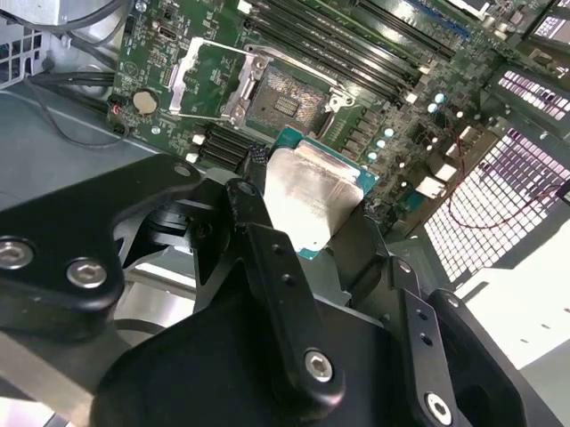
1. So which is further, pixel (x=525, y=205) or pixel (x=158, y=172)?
I think pixel (x=525, y=205).
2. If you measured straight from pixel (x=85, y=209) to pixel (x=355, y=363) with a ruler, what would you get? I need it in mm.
Roughly 65 mm.
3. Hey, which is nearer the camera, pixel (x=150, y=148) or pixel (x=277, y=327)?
Going with pixel (x=277, y=327).
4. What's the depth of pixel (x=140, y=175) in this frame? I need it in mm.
Looks like 92 mm.
